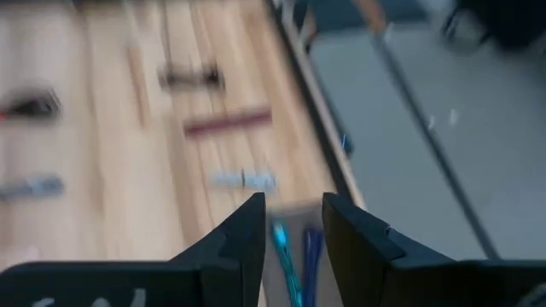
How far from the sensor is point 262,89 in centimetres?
57.4

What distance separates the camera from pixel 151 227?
443 millimetres

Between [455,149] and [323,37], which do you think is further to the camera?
[323,37]

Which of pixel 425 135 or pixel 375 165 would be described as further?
pixel 425 135

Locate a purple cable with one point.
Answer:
(310, 251)

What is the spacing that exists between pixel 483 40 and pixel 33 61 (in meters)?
2.60

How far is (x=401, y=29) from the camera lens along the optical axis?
197.9 centimetres

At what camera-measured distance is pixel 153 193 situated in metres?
0.46

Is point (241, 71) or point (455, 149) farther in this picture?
point (455, 149)

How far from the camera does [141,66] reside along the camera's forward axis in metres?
0.56

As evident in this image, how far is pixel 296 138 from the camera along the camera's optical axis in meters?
0.54

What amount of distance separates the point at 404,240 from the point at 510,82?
2.55m

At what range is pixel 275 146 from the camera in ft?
1.74

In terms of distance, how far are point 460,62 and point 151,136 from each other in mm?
2200

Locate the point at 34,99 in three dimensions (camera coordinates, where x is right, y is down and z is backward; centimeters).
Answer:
(-42.4, -10.0, -49.3)

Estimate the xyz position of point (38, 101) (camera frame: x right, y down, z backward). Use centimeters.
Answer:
(-41.5, -9.5, -49.2)

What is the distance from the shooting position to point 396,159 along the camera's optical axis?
61.34 inches

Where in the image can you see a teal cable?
(284, 261)

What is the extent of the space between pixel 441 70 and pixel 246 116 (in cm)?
187.3
